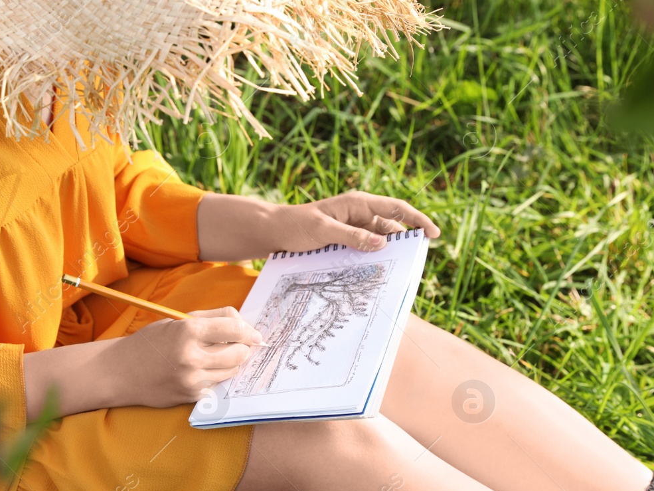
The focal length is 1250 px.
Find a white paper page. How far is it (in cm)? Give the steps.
Pixel: (320, 333)
Edges: (192, 424), (422, 235)
Size in the image = sqrt((422 - 192)^2 + (424 - 235)^2) = 298 px
Actual size ≈ 22.4 cm
Distance = focal length * actual size / size in the image = 1250 * 22.4 / 298 = 94.0 cm
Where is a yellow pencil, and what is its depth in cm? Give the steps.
Pixel: (129, 299)
Edges: (61, 276), (269, 347)
Size in the image = sqrt((269 - 61)^2 + (347 - 276)^2) = 220 px
Actual size ≈ 16.9 cm
Distance = focal length * actual size / size in the image = 1250 * 16.9 / 220 = 96.0 cm
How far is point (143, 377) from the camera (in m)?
0.88
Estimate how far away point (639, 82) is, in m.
0.49
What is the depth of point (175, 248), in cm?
107.4
